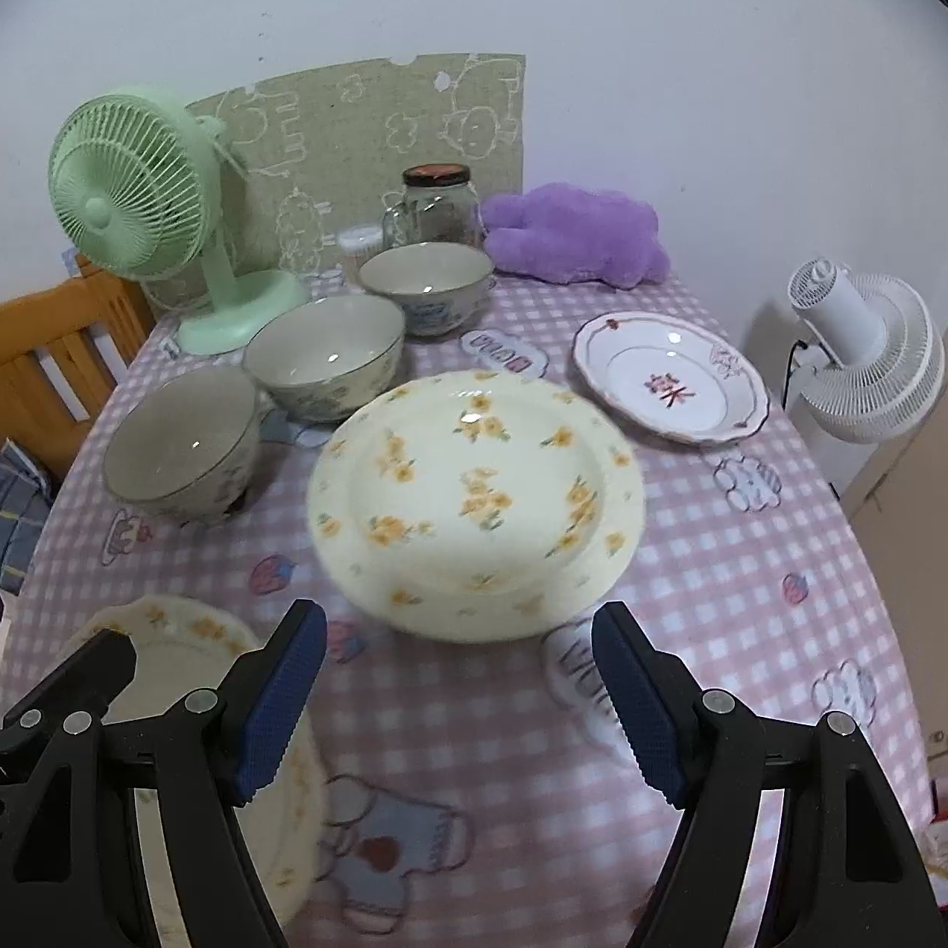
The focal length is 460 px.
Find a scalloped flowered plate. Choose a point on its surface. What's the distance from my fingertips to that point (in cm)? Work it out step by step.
Where the fingertips would meet: pixel (461, 616), depth ≈ 12.9 cm
Scalloped flowered plate: pixel (475, 505), depth ≈ 29.8 cm
Ahead = object depth - fingertip depth = 29.8 - 12.9 = 16.9 cm
Right of the fingertips ≈ 1.1 cm
Down from the fingertips ≈ -2.6 cm
Straight-line distance = sqrt(ahead^2 + right^2 + down^2) = sqrt(16.9^2 + 1.1^2 + (-2.6)^2) = 17.1 cm
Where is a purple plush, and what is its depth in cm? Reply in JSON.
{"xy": [554, 232], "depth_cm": 45.7}
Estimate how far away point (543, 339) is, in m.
0.42
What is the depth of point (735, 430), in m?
0.30
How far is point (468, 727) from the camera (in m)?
0.22
